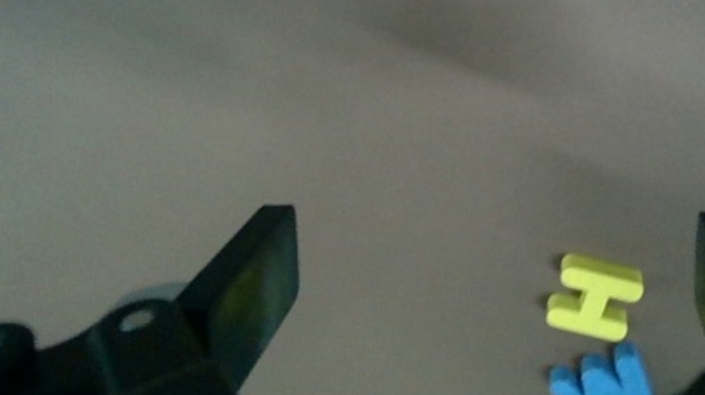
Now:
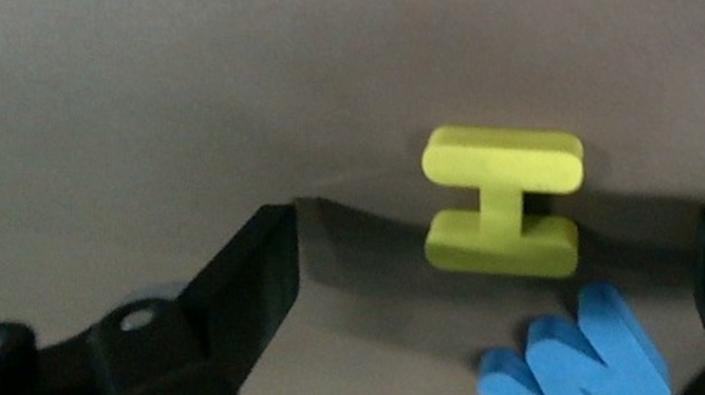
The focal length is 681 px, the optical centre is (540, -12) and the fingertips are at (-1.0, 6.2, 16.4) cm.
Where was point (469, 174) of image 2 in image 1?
[584, 283]
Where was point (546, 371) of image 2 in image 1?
[589, 384]
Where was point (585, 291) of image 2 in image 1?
[621, 344]
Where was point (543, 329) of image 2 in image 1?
[591, 362]
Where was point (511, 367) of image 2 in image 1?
[569, 379]
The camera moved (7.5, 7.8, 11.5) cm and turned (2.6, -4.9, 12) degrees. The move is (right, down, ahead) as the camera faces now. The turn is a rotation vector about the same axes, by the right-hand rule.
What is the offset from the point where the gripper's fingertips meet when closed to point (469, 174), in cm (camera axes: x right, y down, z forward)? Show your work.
In image 1: (584, 283)
Lens distortion: small
Corrected for the turn = (584, 283) rotated by (-2.6, 4.9, -12) degrees = (710, 302)
Parallax in x = 710 - 469 = 241 px
Pixels from centre = 710 - 540 = 170 px
Depth = (focal length · move right - pixels from centre · move ahead) / parallax = (681 · 7.5 - 170 · 11.5) / 241 = (5107.5 - 1955) / 241 = 3152.5 / 241 = 13.1 cm
Right of the camera = (x - centre x) · depth / focal length = (469 - 540) · 13.1 / 681 = -1.4 cm
Down from the camera = (y - centre y) · depth / focal length = (174 - (-12)) · 13.1 / 681 = 3.6 cm
Offset = (right, down, depth) - fingertips = (-1.4, 3.6, 13.1) - (-1.0, 6.2, 16.4) = (-0.4, -2.6, -3.3) cm
Is that point where the fingertips would close? no
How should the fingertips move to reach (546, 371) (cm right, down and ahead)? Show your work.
In image 1: (589, 384)
Lens distortion: small
Corrected for the turn = (589, 384) rotated by (-2.6, 4.9, -12) degrees = (738, 407)
Parallax in x = 738 - 546 = 192 px
Pixels from centre = 738 - 540 = 198 px
Depth = (focal length · move right - pixels from centre · move ahead) / parallax = (681 · 7.5 - 198 · 11.5) / 192 = (5107.5 - 2277) / 192 = 2830.5 / 192 = 14.7 cm
Right of the camera = (x - centre x) · depth / focal length = (546 - 540) · 14.7 / 681 = 0.1 cm
Down from the camera = (y - centre y) · depth / focal length = (371 - (-12)) · 14.7 / 681 = 8.3 cm
Offset = (right, down, depth) - fingertips = (0.1, 8.3, 14.7) - (-1.0, 6.2, 16.4) = (1.1, 2.1, -1.7) cm
Is that point where the fingertips would close? no
